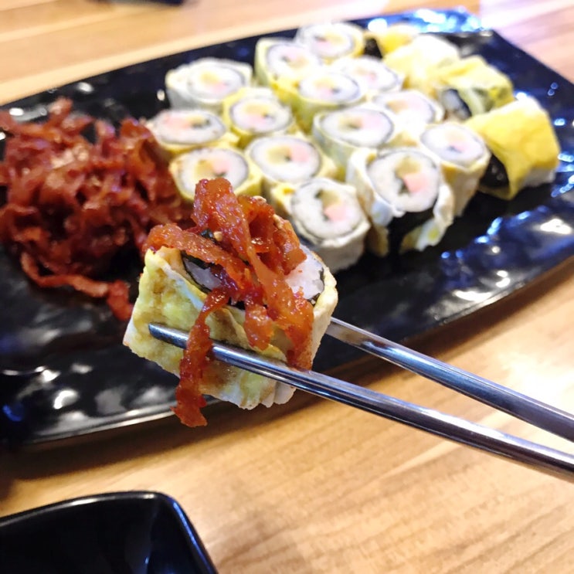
| gripper opening for the gimbap piece held by chopsticks | 4.0 centimeters |
